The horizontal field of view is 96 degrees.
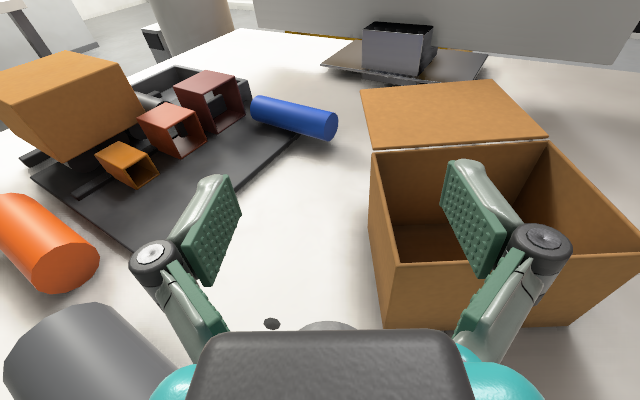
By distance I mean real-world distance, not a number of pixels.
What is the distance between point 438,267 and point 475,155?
0.112 meters

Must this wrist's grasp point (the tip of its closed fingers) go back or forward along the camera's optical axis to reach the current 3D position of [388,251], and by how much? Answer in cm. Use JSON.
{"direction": "forward", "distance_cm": 3.3}

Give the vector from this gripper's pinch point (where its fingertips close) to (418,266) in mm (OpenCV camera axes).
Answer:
(43, 40, 13)

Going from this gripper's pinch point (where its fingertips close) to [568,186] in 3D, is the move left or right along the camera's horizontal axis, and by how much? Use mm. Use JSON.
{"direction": "right", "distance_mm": 159}

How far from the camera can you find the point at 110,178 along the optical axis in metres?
0.349

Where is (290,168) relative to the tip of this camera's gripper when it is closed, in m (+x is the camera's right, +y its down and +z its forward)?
(-0.044, -0.033, 0.221)

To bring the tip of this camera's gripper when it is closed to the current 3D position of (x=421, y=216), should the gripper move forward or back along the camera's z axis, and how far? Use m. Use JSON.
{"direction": "forward", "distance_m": 0.131}

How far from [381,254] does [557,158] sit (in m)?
0.140

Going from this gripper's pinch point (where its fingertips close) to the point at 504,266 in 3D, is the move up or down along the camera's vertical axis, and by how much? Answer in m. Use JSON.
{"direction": "down", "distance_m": 0.024}

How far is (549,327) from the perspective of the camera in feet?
0.676

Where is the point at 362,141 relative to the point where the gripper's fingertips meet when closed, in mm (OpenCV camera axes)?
(49, -72, 248)

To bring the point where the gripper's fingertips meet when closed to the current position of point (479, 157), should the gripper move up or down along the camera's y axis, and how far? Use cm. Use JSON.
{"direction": "up", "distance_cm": 2.7}

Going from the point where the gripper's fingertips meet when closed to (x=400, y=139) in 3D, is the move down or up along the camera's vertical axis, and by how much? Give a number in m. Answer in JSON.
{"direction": "up", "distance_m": 0.041}

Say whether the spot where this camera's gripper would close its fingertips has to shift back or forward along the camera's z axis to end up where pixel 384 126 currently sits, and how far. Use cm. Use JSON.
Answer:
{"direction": "forward", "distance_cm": 10.0}

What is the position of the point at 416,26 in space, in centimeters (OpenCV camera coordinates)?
(14.9, -26.9, 44.9)

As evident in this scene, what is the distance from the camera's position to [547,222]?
216mm

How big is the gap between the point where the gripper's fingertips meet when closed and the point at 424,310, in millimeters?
108

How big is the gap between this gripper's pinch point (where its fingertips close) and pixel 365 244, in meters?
0.145

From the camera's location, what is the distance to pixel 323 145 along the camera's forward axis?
0.385 metres

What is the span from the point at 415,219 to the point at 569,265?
0.424ft
